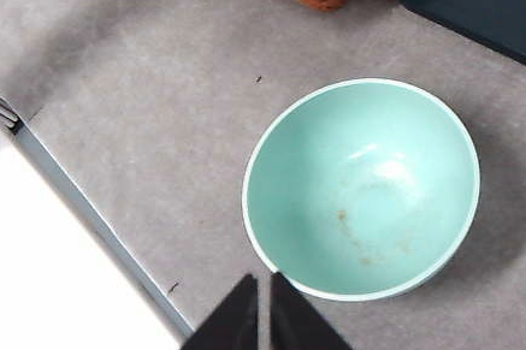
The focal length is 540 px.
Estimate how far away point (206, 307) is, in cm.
33.6
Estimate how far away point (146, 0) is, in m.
0.478
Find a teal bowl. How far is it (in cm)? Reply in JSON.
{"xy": [362, 177], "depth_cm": 32.9}
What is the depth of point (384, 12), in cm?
37.4
